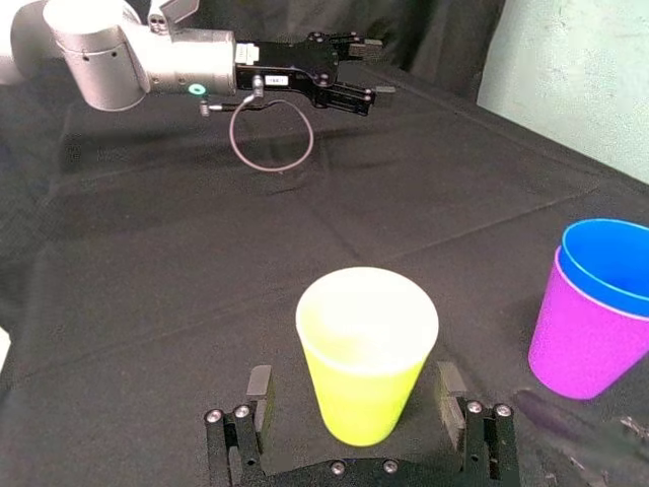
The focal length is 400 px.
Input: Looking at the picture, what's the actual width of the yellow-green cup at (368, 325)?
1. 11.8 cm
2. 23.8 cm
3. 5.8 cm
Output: 3.
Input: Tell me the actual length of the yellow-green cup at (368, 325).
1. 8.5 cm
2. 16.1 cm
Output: 1.
